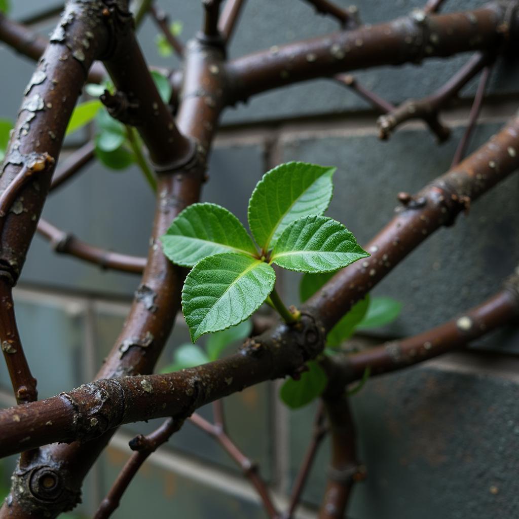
What width must the gripper clear to close on the thick brown branch at [368, 49]? Answer in a sentence.
Answer:
Edge to edge, the thick brown branch at [368, 49] spans 2.6 cm.
Need depth of the thin twig at [433, 102] from the camera. Answer in a sentence.
Answer:
The thin twig at [433, 102] appears at a camera distance of 53.9 cm.
